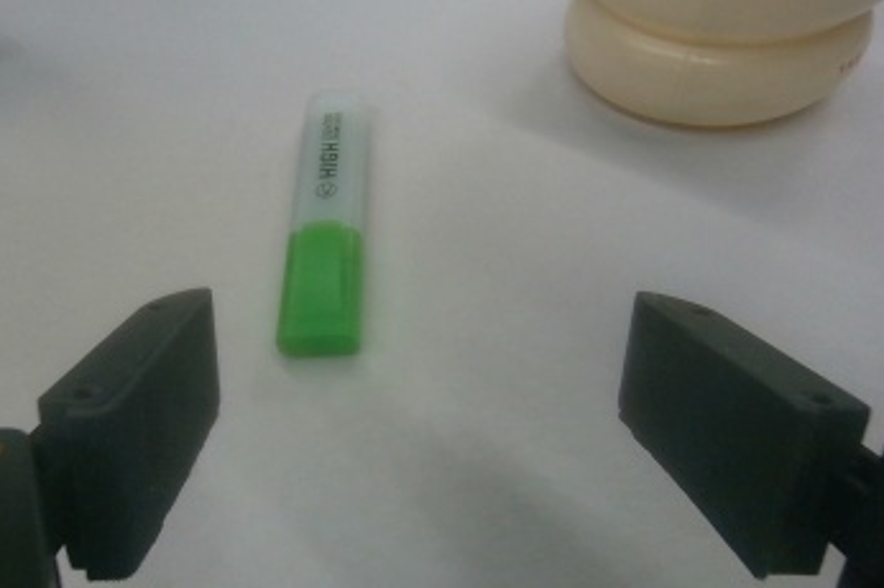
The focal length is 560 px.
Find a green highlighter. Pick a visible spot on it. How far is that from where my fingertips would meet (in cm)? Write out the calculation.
Where the fingertips would meet: at (413, 313), depth ≈ 11.2 cm
Green highlighter: at (323, 269), depth ≈ 17.2 cm
Ahead = object depth - fingertip depth = 17.2 - 11.2 = 6.0 cm
Right of the fingertips ≈ -2.3 cm
Down from the fingertips ≈ -1.0 cm
Total distance = √(ahead² + right² + down²) = √(6.0² + (-2.3)² + (-1.0)²) = 6.5 cm
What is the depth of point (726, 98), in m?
0.190
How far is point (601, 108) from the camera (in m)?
0.222
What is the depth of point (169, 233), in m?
0.207
